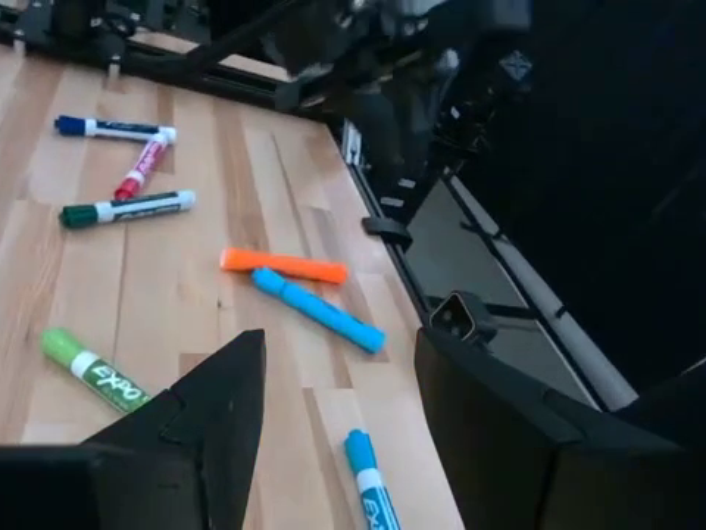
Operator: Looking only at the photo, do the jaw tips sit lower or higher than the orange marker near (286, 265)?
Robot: lower
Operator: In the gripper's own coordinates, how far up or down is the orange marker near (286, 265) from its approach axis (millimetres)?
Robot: down 88 mm
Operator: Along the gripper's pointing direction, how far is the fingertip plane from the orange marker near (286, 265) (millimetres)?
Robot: 309 mm
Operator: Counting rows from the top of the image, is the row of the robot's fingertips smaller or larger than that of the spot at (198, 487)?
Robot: smaller
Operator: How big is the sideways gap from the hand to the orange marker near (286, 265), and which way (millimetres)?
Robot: left 25 mm
